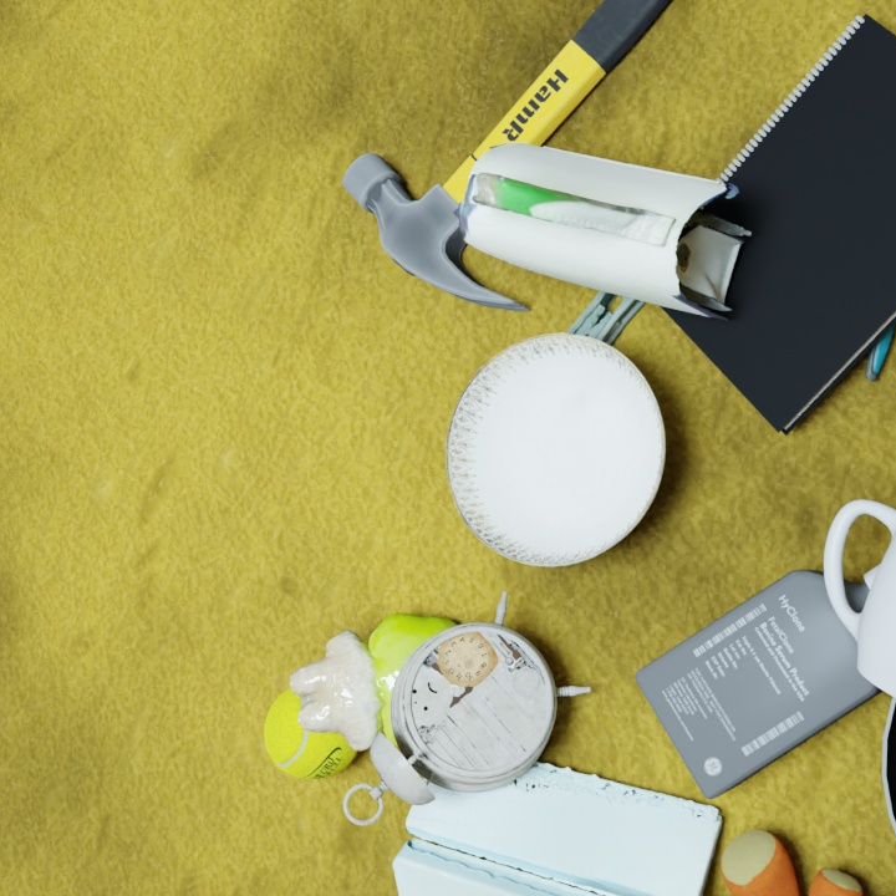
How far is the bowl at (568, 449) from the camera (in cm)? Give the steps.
Edge pixels: (555, 333), (555, 567)
True span: about 14.7 cm
Apparent span = 567 - 333 = 234 px
Focal length: about 1140 px
Distance = focal length * true span / apparent span = 1140 * 14.7 / 234 = 71.6 cm
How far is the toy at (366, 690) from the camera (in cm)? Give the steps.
Edge pixels: (428, 617), (356, 751)
True span: about 9.9 cm
Apparent span = sqrt((428 - 356)^2 + (751 - 617)^2) = 152 px
Distance = focal length * true span / apparent span = 1140 * 9.9 / 152 = 74.2 cm
